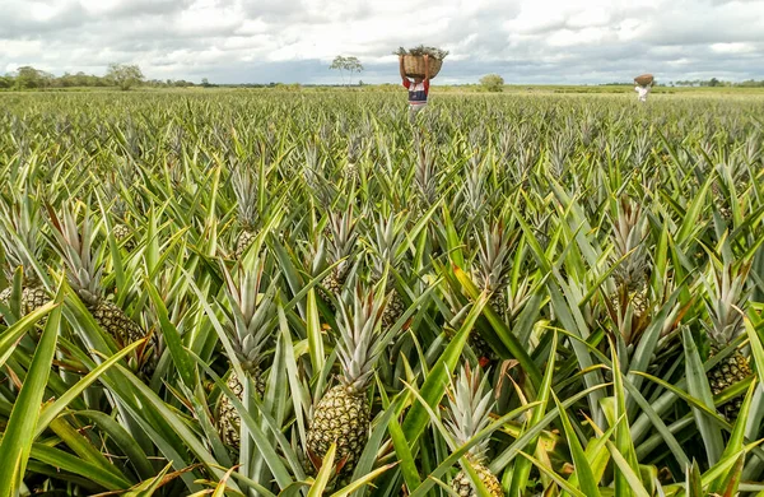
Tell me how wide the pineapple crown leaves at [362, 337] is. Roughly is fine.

10 cm or so.

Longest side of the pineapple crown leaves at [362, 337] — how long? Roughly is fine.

Around 19 cm long.

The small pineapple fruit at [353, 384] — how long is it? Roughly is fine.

I'd say 34 cm.

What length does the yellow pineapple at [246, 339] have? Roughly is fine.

around 38 cm

